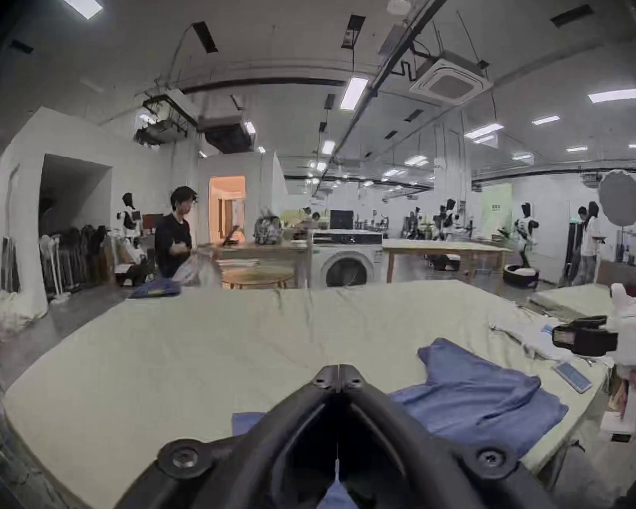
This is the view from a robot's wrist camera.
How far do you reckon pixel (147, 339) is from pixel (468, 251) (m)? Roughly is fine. 2.43 meters
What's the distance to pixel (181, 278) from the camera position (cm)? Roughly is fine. 166 centimeters
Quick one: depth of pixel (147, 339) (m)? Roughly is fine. 0.55 meters
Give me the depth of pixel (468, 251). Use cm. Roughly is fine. 184 centimeters
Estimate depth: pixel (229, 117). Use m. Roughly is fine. 4.52 meters
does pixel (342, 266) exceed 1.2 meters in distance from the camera yep
